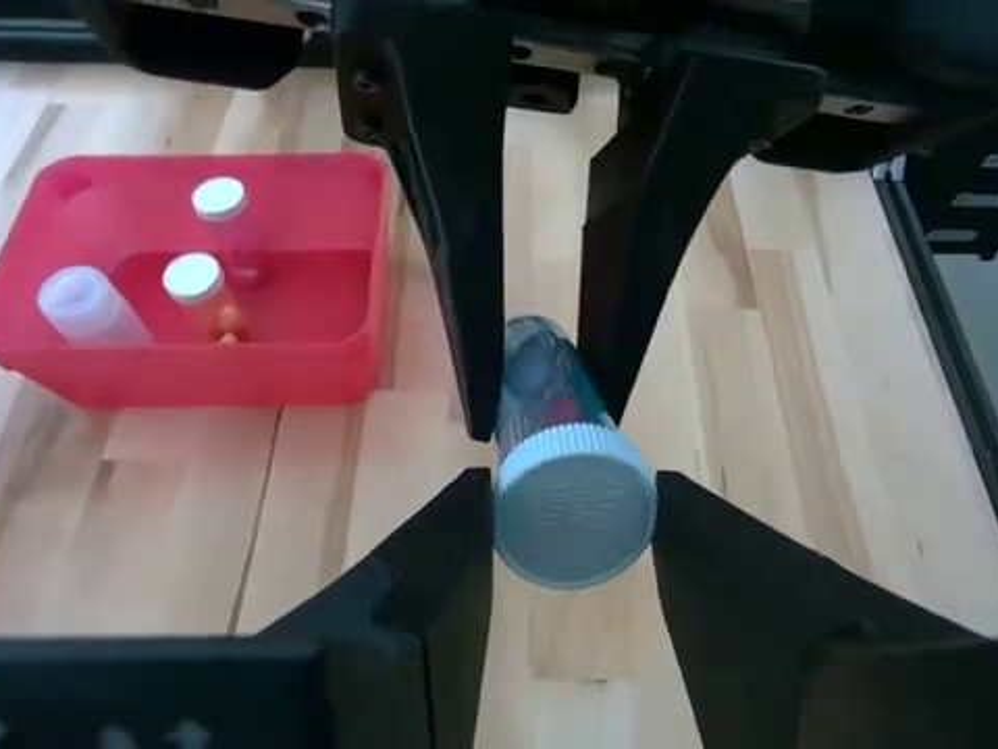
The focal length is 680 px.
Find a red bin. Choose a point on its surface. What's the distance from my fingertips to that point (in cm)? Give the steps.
Where the fingertips would meet: at (575, 498), depth: about 11.0 cm
Red bin: at (342, 269), depth: about 39.1 cm
Ahead = object depth - fingertip depth = 39.1 - 11.0 = 28.1 cm
Right of the fingertips: about -10.9 cm
Down from the fingertips: about -8.4 cm
Total distance = sqrt(ahead^2 + right^2 + down^2) = sqrt(28.1^2 + (-10.9)^2 + (-8.4)^2) = 31.3 cm
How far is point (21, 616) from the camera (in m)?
0.294
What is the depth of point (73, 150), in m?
0.442
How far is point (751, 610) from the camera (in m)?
0.070
